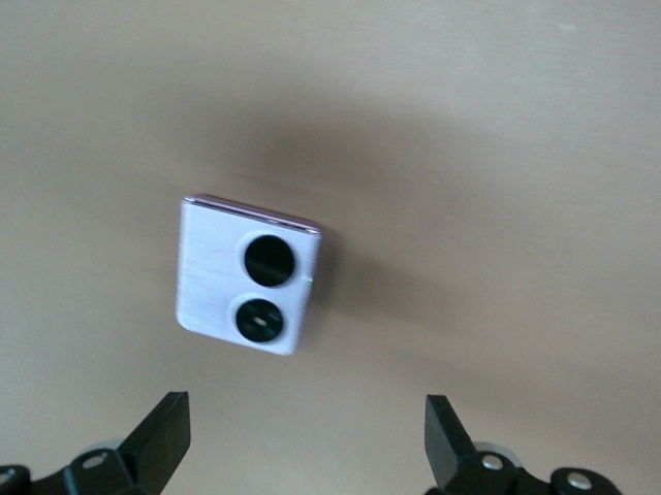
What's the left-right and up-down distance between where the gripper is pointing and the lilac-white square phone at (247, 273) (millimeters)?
37 mm to the left and 45 mm up in the gripper's own frame.
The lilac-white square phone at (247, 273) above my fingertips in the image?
Yes.
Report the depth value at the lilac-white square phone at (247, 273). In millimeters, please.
Roughly 220 mm.
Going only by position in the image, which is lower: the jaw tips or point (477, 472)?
Point (477, 472) is lower in the image.
